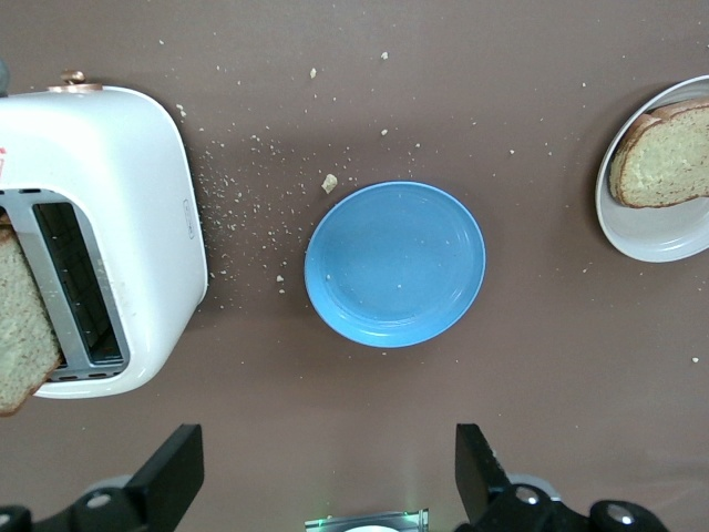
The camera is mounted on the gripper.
**If you stood in front of the camera, facing it, which way, left or right, would you turn your head to look straight at the toaster?
[A] left [B] right**
B

**Would the toaster be left of centre in a horizontally flipped copy of this image?
[A] yes [B] no**
B

